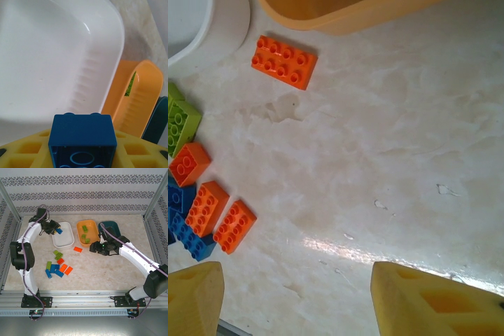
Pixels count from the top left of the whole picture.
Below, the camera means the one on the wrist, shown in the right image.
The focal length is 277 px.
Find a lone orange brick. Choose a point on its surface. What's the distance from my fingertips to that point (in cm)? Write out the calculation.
Where the fingertips would meet: pixel (297, 275), depth ≈ 9.3 cm
Lone orange brick: pixel (283, 62), depth ≈ 25.6 cm
Forward = object depth − fingertip depth = 25.6 − 9.3 = 16.3 cm
Right of the fingertips ≈ -1.2 cm
Down from the fingertips ≈ -13.6 cm
Distance = √(forward² + right² + down²) = √(16.3² + (-1.2)² + (-13.6)²) = 21.3 cm
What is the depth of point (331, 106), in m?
0.247
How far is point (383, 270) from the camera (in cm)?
8.2
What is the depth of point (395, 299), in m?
0.073
